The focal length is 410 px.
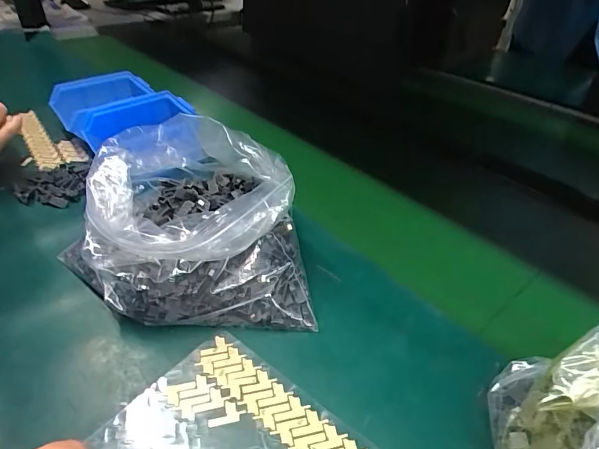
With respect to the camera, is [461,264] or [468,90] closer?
[461,264]

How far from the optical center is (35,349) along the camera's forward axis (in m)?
0.352

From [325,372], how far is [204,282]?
0.421ft

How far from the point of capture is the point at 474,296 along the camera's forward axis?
400 millimetres

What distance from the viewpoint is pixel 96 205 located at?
0.353 meters

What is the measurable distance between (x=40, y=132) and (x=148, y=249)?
1.528ft

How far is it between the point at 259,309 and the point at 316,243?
0.115m

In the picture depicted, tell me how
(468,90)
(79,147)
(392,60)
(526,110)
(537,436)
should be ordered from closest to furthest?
(537,436) < (79,147) < (526,110) < (468,90) < (392,60)

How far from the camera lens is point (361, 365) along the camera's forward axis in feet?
1.117

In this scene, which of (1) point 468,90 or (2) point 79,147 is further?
(1) point 468,90

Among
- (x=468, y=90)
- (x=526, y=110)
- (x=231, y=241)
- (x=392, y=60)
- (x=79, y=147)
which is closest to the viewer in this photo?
(x=231, y=241)

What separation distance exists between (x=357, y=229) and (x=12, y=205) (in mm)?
413

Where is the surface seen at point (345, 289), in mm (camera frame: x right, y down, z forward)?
(45, 63, 398)

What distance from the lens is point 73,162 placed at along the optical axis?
1.888 feet

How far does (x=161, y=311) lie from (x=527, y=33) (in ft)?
5.286

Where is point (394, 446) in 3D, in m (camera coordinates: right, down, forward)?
(0.065, 0.151, 0.281)

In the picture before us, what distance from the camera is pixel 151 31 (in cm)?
114.6

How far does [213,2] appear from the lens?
4.569ft

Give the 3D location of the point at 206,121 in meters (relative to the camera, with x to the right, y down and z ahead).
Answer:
(-0.094, -0.105, 0.420)

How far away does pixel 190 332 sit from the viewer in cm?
36.2

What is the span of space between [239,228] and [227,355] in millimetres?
105

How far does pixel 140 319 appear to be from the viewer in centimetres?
35.8

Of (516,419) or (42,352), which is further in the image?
(42,352)
